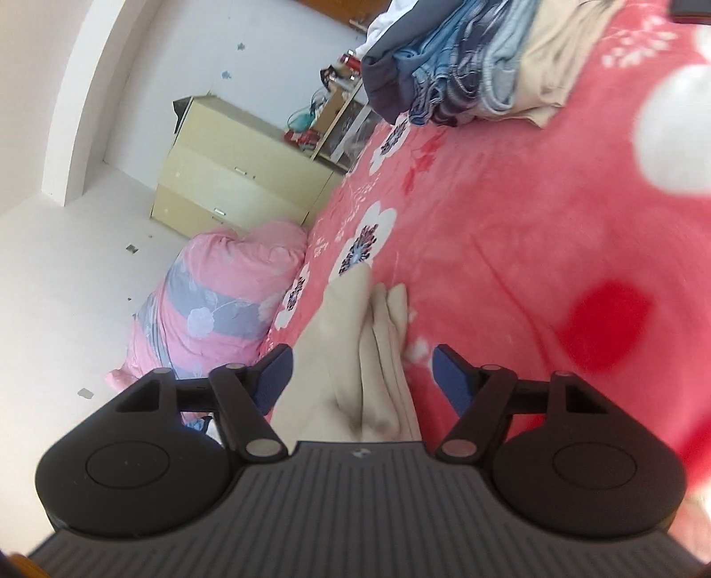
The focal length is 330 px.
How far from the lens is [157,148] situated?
2512 mm

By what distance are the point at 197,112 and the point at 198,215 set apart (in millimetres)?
816

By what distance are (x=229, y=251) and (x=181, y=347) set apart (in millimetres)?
396

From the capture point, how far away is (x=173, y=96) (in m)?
2.278

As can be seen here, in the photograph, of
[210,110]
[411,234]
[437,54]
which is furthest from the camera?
[210,110]

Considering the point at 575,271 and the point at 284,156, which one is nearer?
the point at 575,271

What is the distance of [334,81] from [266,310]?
1765 millimetres

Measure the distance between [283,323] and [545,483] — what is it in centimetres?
101.8

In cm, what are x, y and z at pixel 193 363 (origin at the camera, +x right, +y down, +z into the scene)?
(-59.9, 32.2, 105.6)

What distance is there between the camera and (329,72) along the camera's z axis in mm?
2197

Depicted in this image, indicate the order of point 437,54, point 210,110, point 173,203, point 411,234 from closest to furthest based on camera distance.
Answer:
point 437,54 → point 411,234 → point 210,110 → point 173,203

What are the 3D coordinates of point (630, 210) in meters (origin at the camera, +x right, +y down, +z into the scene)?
(0.139, -0.032, 0.127)

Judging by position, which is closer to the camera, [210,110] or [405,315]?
[405,315]

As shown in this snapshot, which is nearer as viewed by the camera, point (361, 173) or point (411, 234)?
point (411, 234)

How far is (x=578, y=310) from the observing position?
0.455 ft

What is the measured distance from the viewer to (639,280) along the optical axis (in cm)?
10.9

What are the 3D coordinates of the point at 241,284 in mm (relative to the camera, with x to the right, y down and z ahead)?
(-416, 35, 1107)

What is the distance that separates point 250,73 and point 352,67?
897 mm

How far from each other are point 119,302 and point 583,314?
89.66 inches

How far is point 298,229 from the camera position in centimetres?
164.2

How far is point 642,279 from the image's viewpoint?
0.108 m

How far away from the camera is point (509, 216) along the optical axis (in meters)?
0.239

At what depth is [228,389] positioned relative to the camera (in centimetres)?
7.9
